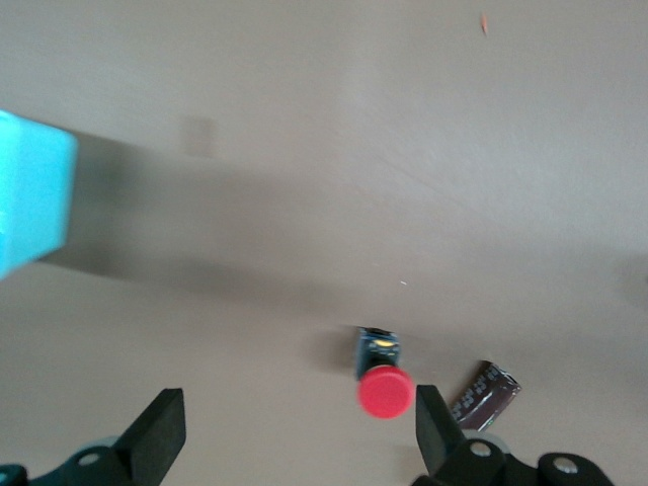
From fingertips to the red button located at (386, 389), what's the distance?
11.3 centimeters.

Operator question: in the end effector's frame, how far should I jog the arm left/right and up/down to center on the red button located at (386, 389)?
Right: 5.0 centimeters, then down: 4.1 centimeters.

